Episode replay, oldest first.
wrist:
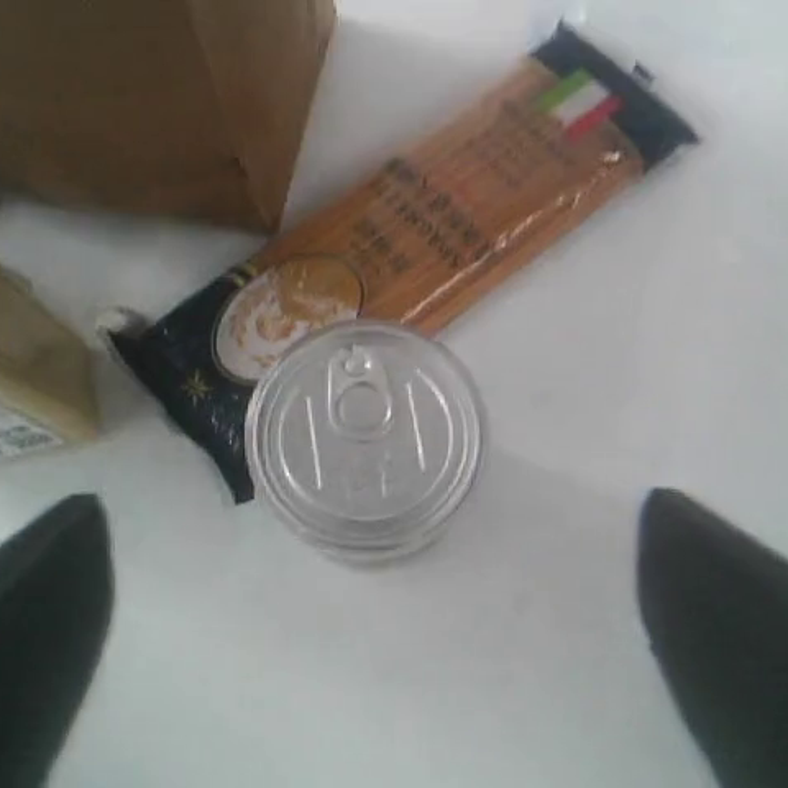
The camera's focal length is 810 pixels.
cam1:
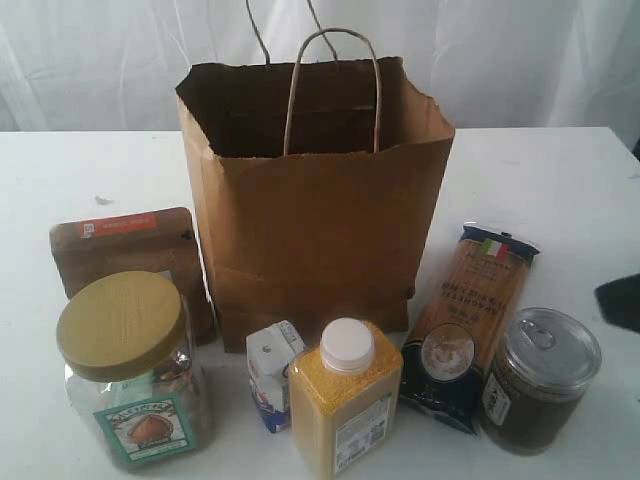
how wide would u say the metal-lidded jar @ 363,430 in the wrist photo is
The metal-lidded jar @ 363,430 in the wrist photo is roughly 0.073 meters across.

